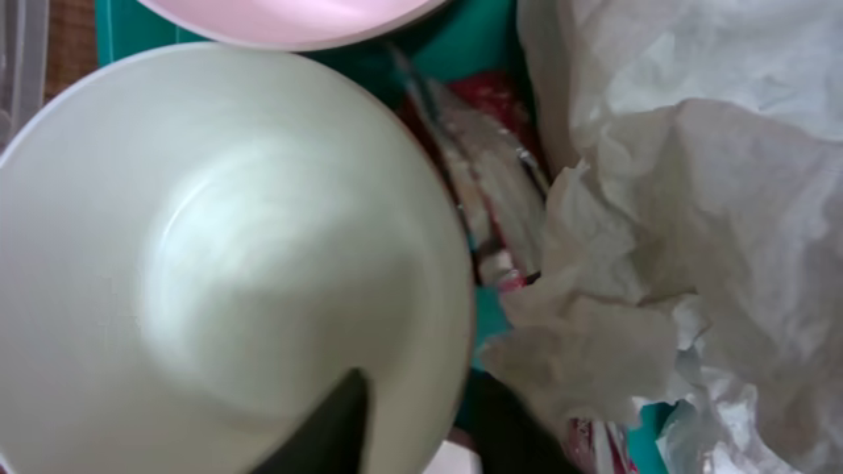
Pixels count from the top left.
How far away is the white bowl at (235, 256) from the hand's fingertips? Reply in plain English.
Answer: Distance from the fingertips to the white bowl at (235, 256): 2.8 in.
Tell me whether the pink bowl at (329, 20) is left or right of the end effector. Reply in plain English.
Answer: To grasp the pink bowl at (329, 20), the jaws have to slide left.
Tool tip moves 5 in along its heading. Still short of the pink bowl at (329, 20) afterwards? (yes/no)
Answer: no
